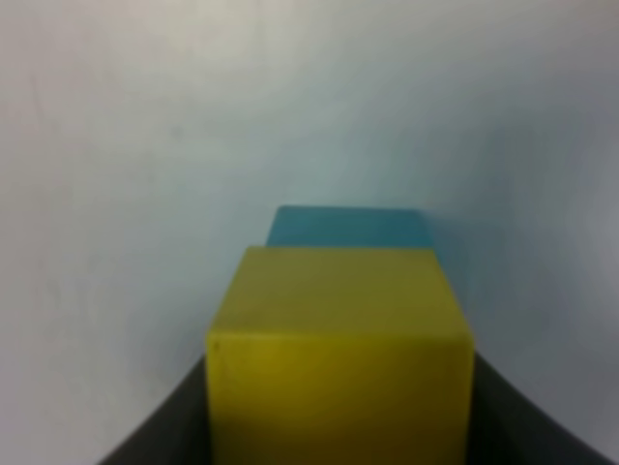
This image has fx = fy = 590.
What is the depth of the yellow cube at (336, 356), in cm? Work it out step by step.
Physical size ~ 4.3 cm
Edge pixels: (207, 356), (473, 356)
Apparent size = 473 - 207 = 266 px
Depth = focal length * physical size / apparent size = 590 * 4.3 / 266 = 9.5 cm
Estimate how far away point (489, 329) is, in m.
0.179
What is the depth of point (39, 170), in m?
0.165
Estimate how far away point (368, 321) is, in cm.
9.9
